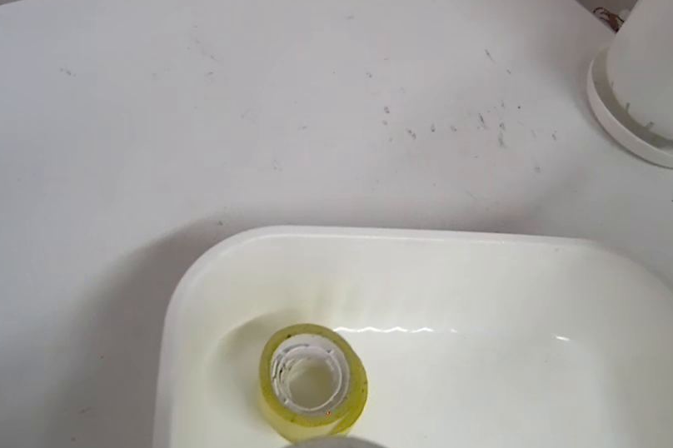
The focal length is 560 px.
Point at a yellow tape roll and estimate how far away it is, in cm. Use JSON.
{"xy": [312, 370], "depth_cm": 25.2}
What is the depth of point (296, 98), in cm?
38.6
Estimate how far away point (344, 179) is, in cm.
35.6
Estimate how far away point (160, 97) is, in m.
0.363
